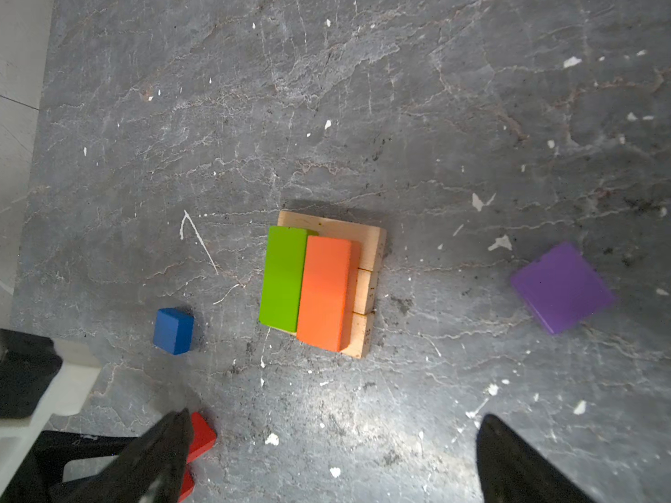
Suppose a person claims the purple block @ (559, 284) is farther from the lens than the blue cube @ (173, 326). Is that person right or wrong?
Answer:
wrong
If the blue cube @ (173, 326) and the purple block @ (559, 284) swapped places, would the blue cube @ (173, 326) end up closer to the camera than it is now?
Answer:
yes
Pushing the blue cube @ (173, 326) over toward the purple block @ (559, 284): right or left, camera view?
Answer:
right
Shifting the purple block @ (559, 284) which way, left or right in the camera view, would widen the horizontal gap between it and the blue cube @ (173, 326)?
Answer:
right
